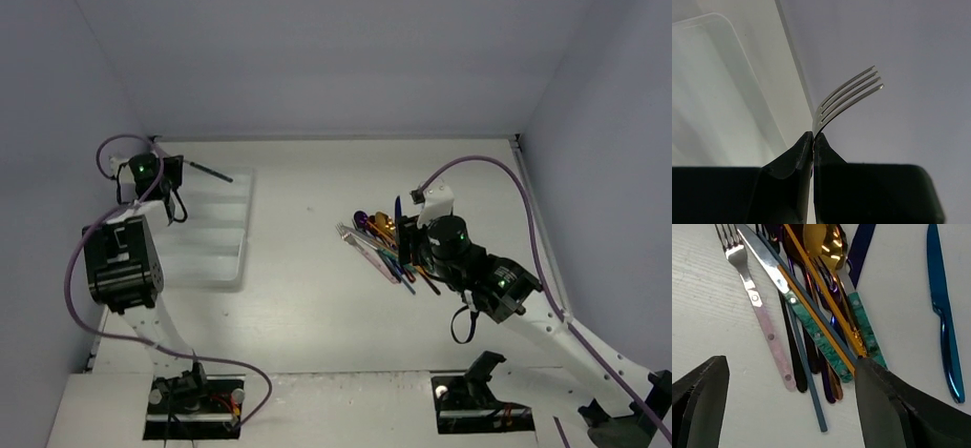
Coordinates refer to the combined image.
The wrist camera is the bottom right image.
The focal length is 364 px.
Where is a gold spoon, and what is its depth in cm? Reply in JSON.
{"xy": [825, 241], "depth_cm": 38.9}
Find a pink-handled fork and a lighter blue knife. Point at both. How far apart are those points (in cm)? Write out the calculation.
Pink-handled fork: pixel (751, 287), depth: about 39.8 cm
Lighter blue knife: pixel (941, 306), depth: about 39.4 cm
Gap across the image: about 20.9 cm
Depth gap = 39.8 - 39.4 = 0.4 cm
Total distance = sqrt(gap across the image^2 + depth gap^2) = sqrt(20.9^2 + 0.4^2) = 20.9 cm
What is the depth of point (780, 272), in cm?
40.1
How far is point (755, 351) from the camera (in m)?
0.39
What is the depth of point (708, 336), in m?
0.39
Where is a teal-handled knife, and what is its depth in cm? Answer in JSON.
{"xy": [806, 315], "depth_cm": 38.3}
